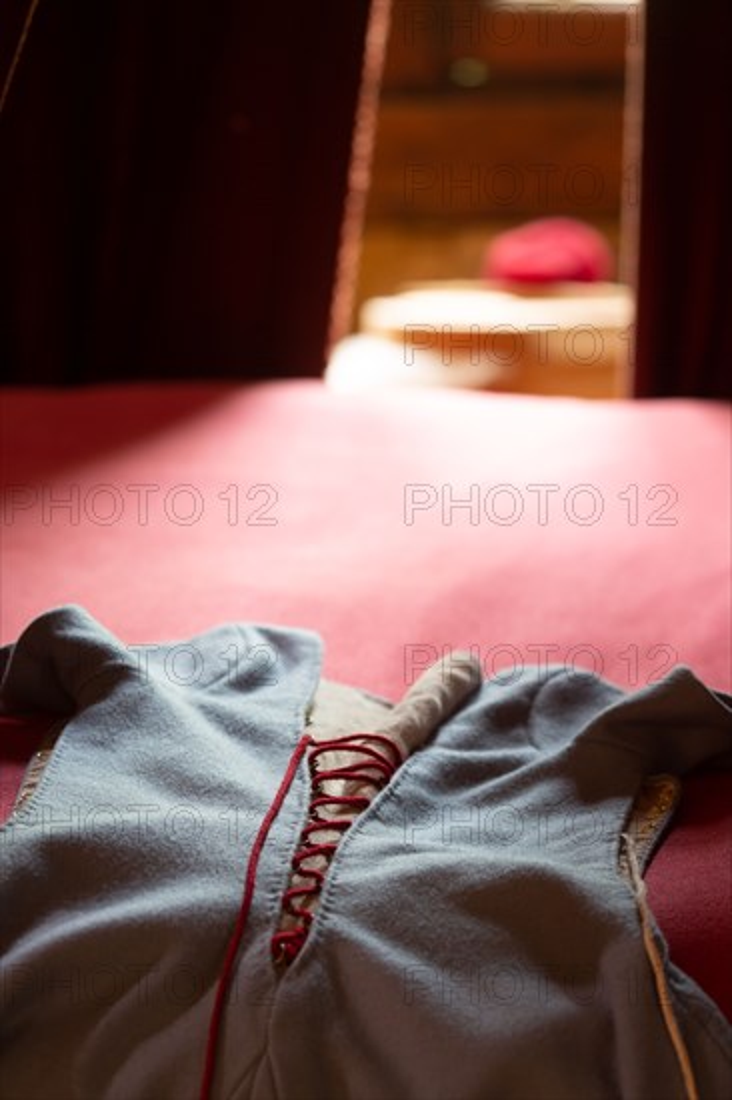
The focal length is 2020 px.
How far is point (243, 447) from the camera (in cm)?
172.5
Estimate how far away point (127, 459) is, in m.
1.698
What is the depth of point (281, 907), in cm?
115.0
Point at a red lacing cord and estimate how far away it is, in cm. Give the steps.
Location: (329, 825)
Endpoints: (275, 961), (369, 735)
Size in pixels = √((369 − 275)² + (961 − 735)²) = 245 px
Actual size ≈ 14.0 cm
Depth = focal length × actual size ÷ size in pixels = 2020 × 14.0 ÷ 245 = 115.4 cm
